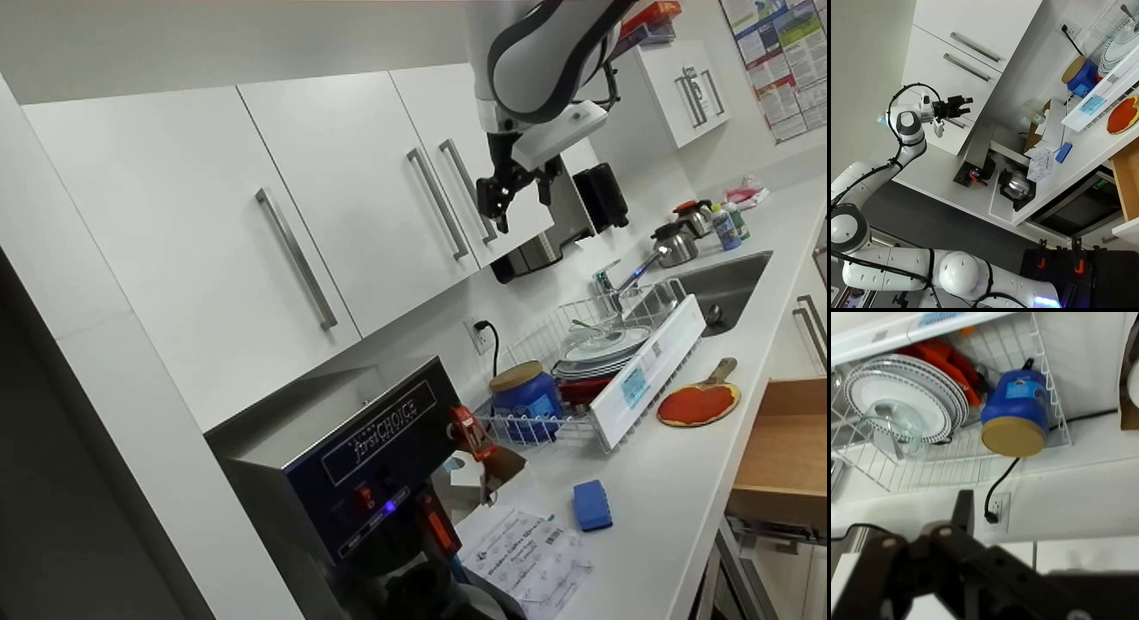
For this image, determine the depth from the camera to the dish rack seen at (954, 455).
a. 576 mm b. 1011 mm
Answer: b.
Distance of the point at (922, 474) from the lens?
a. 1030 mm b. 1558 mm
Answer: a.
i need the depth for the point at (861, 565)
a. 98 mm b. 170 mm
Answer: a.
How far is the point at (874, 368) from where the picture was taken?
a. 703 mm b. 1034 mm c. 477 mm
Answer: a.
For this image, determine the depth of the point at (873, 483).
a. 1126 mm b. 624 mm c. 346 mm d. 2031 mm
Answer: a.
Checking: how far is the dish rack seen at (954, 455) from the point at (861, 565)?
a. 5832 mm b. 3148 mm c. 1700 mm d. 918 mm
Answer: d.
